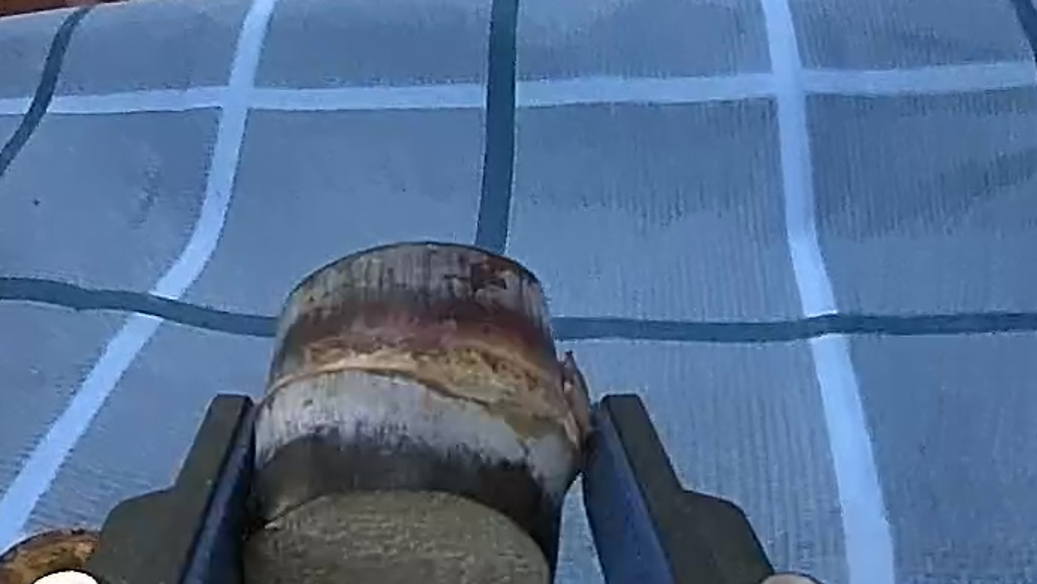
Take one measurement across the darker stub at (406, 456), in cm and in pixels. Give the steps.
Actual size ≈ 3.7 cm
Edge pixels: (258, 419), (565, 497)
Size in the image = √((565 - 258)² + (497 - 419)²) = 317 px
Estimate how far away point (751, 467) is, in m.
0.21
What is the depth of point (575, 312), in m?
0.27
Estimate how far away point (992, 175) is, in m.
0.28
